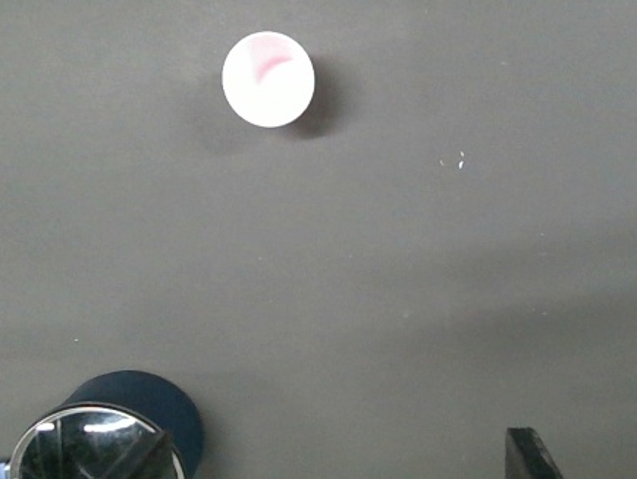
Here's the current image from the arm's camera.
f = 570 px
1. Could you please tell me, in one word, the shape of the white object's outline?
Round
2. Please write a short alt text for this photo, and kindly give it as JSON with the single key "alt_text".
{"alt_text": "A grey surface seen from above, with a white round object near the top and a dark blue cylindrical object at the lower left."}
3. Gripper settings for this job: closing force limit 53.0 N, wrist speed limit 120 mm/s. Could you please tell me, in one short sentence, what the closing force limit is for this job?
The closing force limit is 53.0 N.
4. In 3D, how far are the fingertips from the cup located at [267, 81]?
42.1 cm.
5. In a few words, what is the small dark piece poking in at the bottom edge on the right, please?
Part of the gripper
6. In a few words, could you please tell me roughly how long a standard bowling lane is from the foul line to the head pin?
About 18 metres (60 feet)
